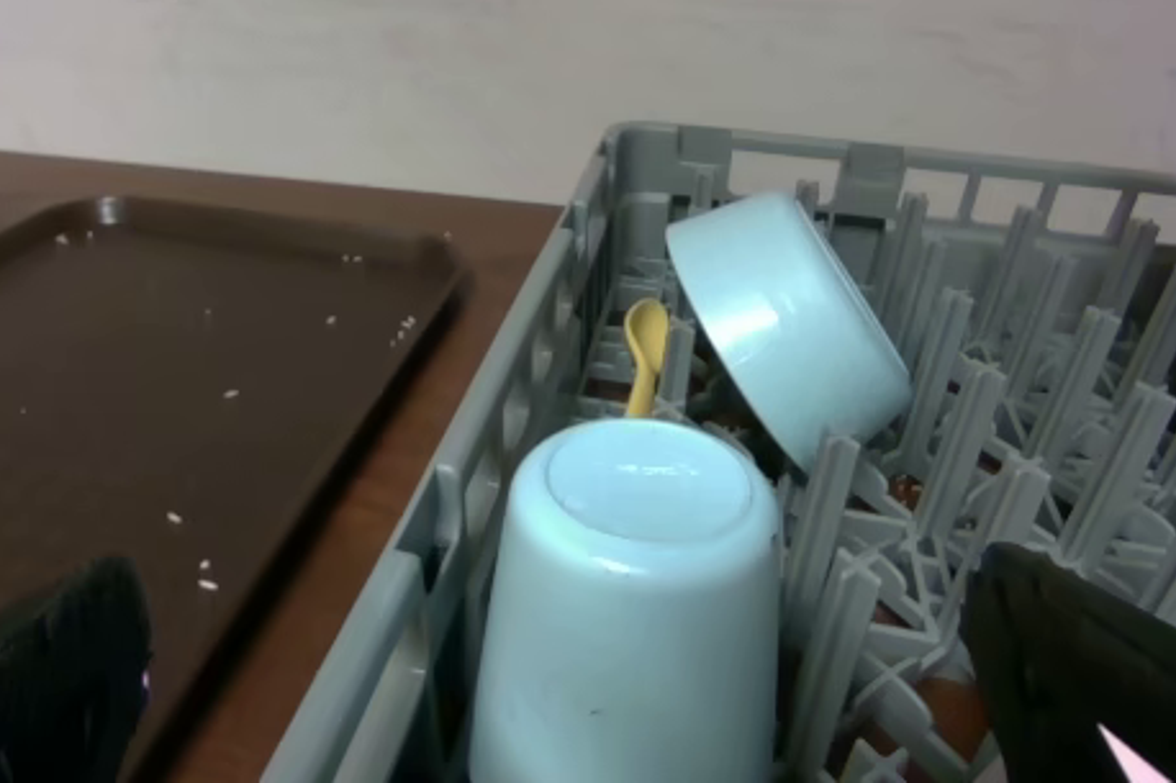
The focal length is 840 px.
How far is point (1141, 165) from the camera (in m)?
0.54
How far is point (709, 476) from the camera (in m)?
0.18
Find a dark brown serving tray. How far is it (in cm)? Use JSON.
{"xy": [116, 381], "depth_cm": 41.4}
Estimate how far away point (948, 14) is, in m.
0.52
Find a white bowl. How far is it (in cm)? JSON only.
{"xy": [789, 322], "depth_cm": 28.5}
